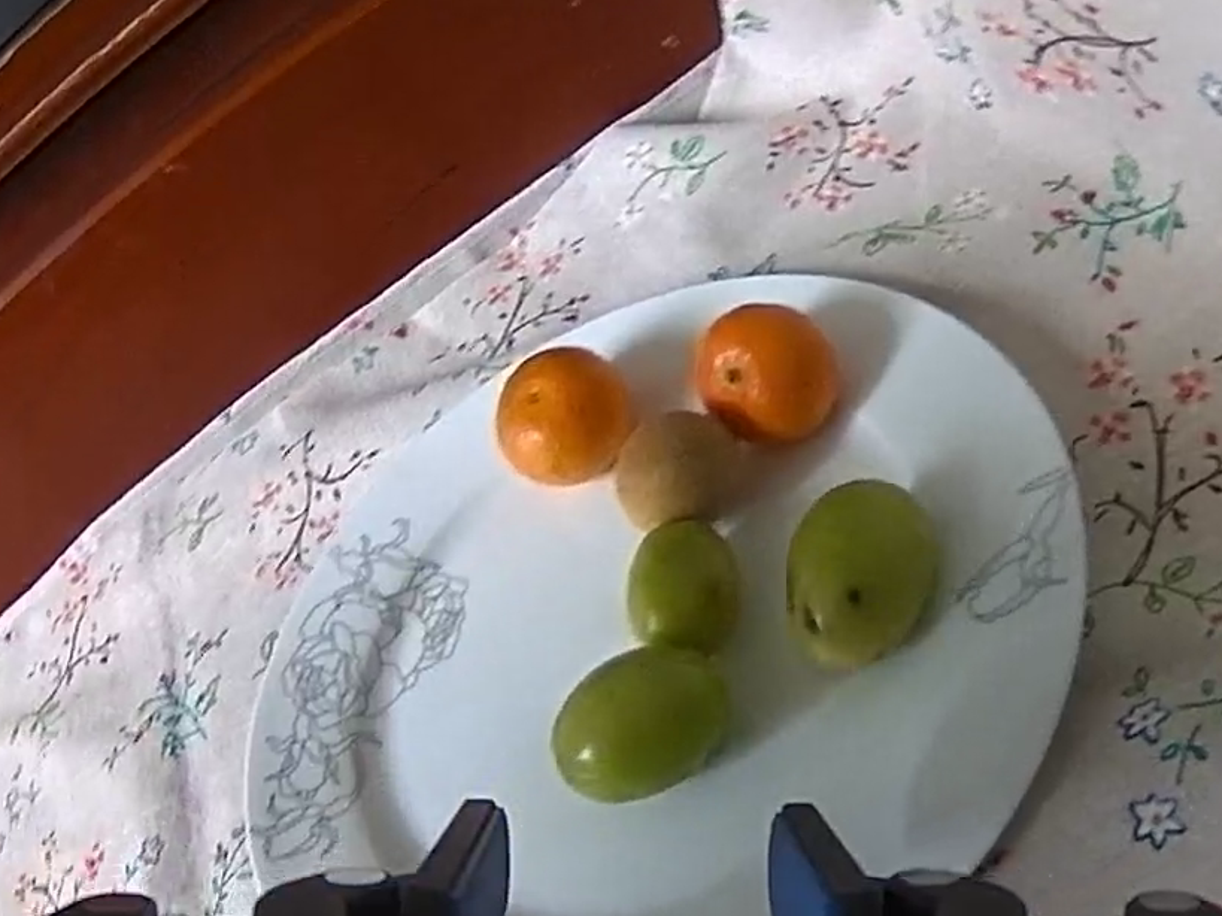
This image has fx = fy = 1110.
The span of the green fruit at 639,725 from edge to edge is 36 millimeters.
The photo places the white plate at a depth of 283 millimeters.
